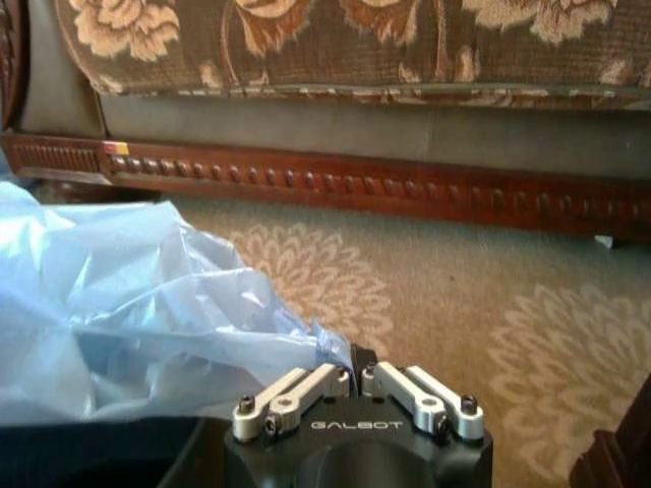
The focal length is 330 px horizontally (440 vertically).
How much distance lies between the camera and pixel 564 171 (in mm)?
589

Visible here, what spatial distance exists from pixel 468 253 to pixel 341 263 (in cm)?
27.1

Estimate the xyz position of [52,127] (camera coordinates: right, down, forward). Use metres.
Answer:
(-0.601, -0.201, 0.719)

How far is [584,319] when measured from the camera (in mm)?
574

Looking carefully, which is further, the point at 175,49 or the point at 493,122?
the point at 493,122

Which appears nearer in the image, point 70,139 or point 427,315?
point 427,315

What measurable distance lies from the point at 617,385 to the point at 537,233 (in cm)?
32.0

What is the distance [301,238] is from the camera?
752mm

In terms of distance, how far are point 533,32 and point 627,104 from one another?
6.36 inches

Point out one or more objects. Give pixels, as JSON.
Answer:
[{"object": "trash bin", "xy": [103, 447]}, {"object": "garbage bag", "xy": [133, 306]}]

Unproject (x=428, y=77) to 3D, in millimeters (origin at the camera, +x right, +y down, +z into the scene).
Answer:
(143, -185, 474)

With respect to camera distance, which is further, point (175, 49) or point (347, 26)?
point (175, 49)

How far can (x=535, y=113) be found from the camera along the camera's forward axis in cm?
55.3

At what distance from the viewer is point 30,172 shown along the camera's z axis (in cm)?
76.7

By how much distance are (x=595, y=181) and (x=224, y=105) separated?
684mm

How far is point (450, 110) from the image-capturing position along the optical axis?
0.573 m

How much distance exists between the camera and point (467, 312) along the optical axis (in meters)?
0.590

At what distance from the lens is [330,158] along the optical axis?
2.110 feet
